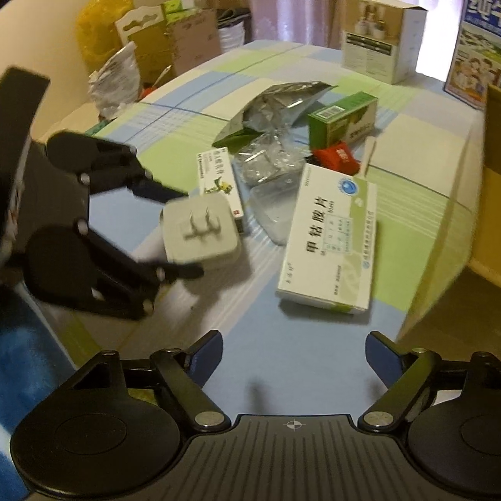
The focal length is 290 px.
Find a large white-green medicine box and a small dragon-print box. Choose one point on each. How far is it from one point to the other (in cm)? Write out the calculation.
Large white-green medicine box: at (328, 239), depth ~ 22.6 cm
Small dragon-print box: at (217, 180), depth ~ 29.1 cm
Difference in the image plane ~ 12.8 cm
Depth difference = 29.1 - 22.6 = 6.5 cm
Straight-line distance = sqrt(difference in the image plane**2 + depth difference**2) = sqrt(12.8**2 + 6.5**2) = 14.4 cm
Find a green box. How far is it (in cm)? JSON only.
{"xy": [342, 115], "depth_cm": 31.6}
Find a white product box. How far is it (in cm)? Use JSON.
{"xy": [379, 50], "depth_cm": 44.7}
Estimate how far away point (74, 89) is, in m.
1.289
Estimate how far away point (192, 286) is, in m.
0.254
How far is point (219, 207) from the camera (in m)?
0.235
